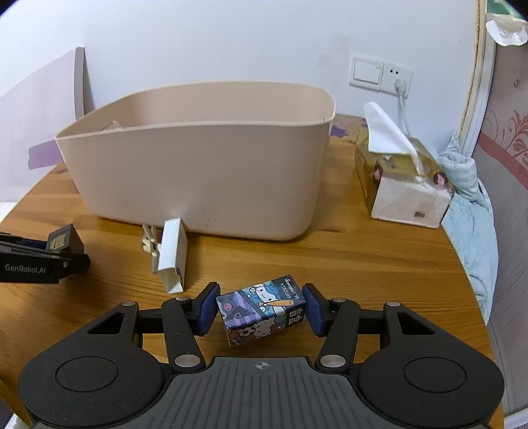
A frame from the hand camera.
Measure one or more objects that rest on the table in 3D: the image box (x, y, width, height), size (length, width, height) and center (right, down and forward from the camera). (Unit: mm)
small white box: [158, 218, 30, 75], [55, 19, 32], [-74, 34, 198] mm

